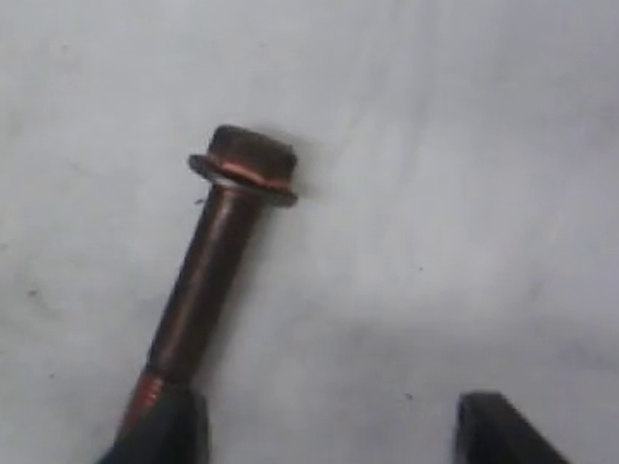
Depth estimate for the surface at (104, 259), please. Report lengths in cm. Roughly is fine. 17
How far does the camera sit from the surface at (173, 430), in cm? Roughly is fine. 10
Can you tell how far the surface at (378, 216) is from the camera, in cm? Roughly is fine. 16
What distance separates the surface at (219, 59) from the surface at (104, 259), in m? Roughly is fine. 0.04
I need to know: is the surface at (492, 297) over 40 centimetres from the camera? no
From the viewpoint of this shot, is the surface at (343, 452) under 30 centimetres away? yes
